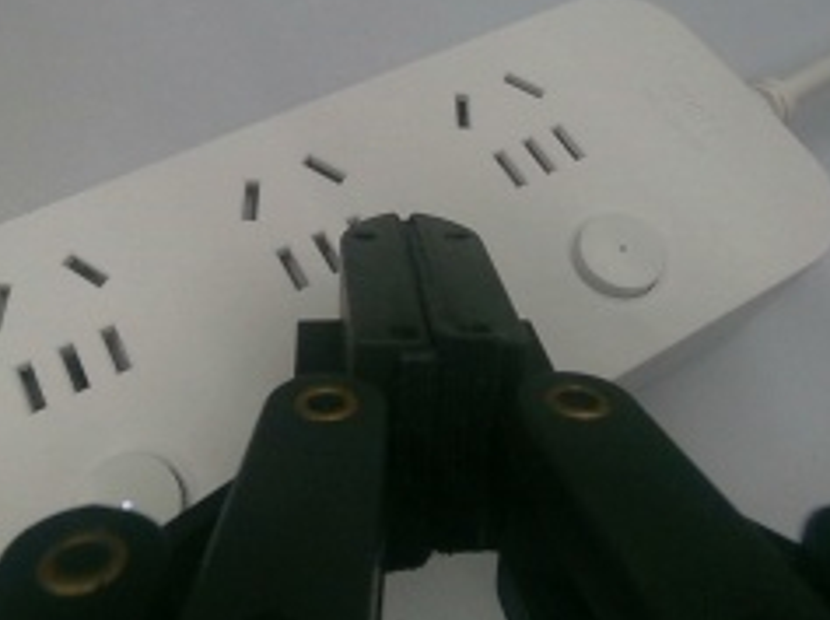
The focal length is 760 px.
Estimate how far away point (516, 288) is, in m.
0.121
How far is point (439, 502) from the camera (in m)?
0.076
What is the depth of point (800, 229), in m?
0.129
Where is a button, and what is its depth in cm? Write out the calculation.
Position in the image: (618, 253)
Edge pixels: (572, 255), (663, 255)
Size in the image = 663 - 572 = 91 px
Real size ~ 1.5 cm
Depth = focal length * real size / size in the image = 760 * 1.5 / 91 = 12.5 cm
